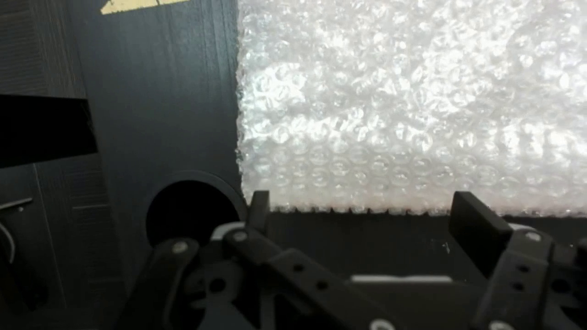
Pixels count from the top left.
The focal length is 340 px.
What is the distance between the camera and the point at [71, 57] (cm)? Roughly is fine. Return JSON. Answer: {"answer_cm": 100}
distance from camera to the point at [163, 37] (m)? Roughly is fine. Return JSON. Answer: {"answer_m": 0.23}
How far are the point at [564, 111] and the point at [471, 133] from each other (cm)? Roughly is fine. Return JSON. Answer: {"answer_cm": 6}
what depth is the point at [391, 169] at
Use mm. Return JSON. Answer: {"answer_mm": 213}
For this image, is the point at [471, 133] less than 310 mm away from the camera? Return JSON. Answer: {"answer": true}
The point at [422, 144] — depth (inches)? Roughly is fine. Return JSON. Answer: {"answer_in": 8}
